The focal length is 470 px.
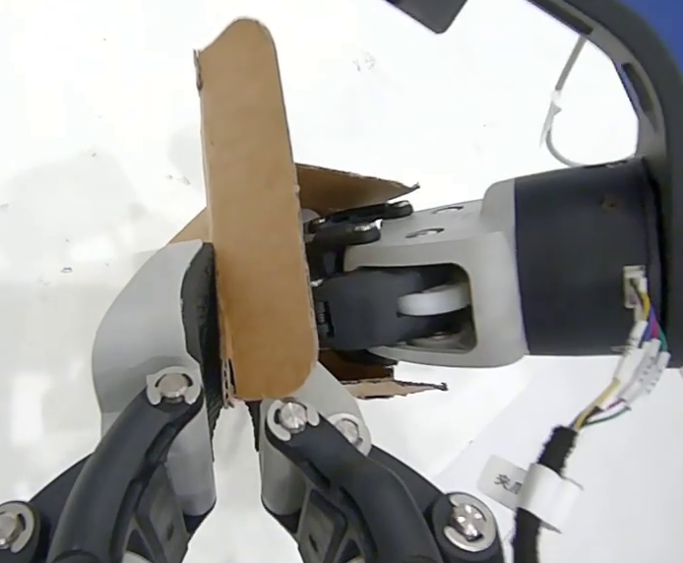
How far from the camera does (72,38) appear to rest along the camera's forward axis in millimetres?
235

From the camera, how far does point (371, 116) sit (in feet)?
1.19

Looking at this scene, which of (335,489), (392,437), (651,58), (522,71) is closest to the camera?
(335,489)

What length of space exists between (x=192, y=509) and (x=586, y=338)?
110 millimetres

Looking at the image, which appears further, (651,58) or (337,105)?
(337,105)

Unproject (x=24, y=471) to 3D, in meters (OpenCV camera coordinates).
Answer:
(-0.135, 0.082, 0.177)

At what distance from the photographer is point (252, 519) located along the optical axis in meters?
0.24

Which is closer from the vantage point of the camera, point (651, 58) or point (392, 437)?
point (651, 58)

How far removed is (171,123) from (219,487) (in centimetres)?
20.3

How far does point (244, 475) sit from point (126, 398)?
168 mm

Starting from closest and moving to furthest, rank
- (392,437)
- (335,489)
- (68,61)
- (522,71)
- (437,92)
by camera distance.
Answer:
(335,489), (68,61), (392,437), (437,92), (522,71)

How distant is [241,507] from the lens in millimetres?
235

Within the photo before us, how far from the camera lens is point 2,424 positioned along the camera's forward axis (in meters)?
0.18

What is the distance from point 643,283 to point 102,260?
21.3cm

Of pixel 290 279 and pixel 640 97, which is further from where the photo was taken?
pixel 640 97

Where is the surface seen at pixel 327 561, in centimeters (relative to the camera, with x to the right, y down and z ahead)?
(-0.2, 4.9, 8.1)

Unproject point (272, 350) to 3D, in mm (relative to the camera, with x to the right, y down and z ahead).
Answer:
(-13, 13, 90)

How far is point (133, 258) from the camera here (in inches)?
9.07

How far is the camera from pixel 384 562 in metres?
0.06

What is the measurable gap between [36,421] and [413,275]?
172 mm

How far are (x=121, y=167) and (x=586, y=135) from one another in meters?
0.50

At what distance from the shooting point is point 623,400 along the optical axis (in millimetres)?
110

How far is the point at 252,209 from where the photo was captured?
9.1 cm
